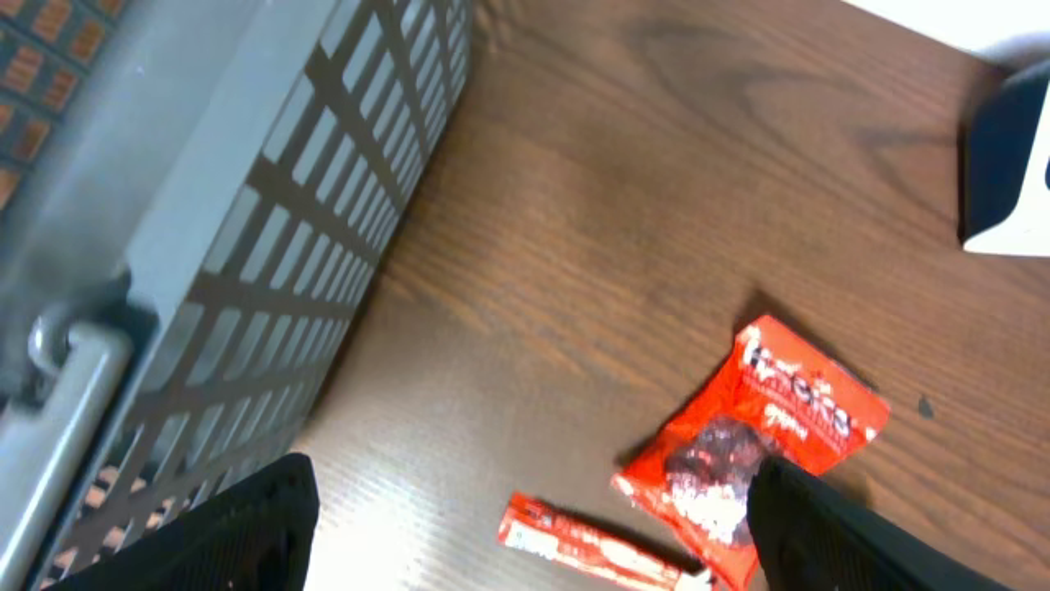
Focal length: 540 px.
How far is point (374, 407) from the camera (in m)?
0.373
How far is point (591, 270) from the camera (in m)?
0.387
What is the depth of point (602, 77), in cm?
40.4
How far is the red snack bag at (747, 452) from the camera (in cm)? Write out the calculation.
Physical size ≈ 15.4 cm
Edges: (678, 533), (829, 358)
Size in pixels = √((829 - 678)² + (533 - 358)²) = 231 px
Depth = focal length × physical size / size in pixels = 540 × 15.4 / 231 = 36.0 cm
